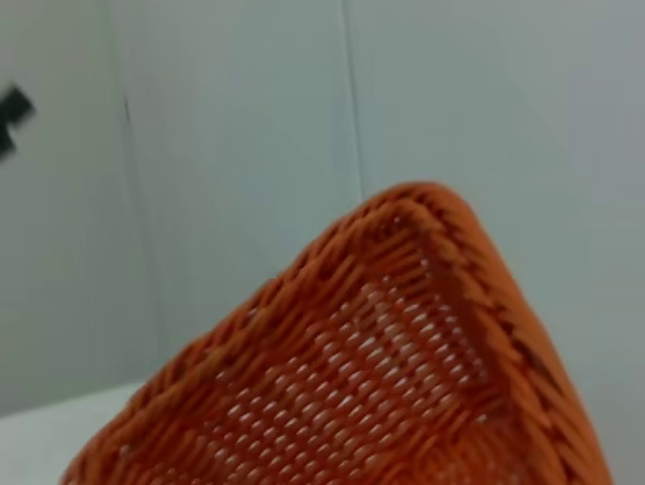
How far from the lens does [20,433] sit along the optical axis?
2.727 ft

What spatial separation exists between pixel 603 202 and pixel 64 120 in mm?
793

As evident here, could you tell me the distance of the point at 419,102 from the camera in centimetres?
56.3

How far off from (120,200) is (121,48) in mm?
171

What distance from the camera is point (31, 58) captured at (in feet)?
3.528

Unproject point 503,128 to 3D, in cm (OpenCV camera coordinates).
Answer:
(9.0, -5.7, 49.1)

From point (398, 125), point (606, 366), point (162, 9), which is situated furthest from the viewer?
point (162, 9)

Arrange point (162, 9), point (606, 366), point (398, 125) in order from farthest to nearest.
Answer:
point (162, 9) → point (398, 125) → point (606, 366)

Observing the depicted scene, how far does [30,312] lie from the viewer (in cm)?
112.3

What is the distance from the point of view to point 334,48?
2.133 feet

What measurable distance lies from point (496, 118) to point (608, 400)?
14.9 cm

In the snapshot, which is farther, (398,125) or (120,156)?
(120,156)

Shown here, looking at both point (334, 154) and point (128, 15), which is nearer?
point (334, 154)

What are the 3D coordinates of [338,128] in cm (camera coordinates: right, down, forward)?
(1.1, -7.8, 67.6)

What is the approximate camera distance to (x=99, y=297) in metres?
1.161

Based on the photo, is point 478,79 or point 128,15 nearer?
point 478,79

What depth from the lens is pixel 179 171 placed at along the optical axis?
103.1 centimetres

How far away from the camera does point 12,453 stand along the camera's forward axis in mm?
795

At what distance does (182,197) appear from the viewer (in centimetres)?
104.0

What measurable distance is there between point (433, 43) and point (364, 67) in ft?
0.296

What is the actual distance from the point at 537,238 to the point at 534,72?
0.269ft

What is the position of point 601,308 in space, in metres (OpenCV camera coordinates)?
(0.129, 0.031, 0.449)

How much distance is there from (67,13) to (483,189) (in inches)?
27.54
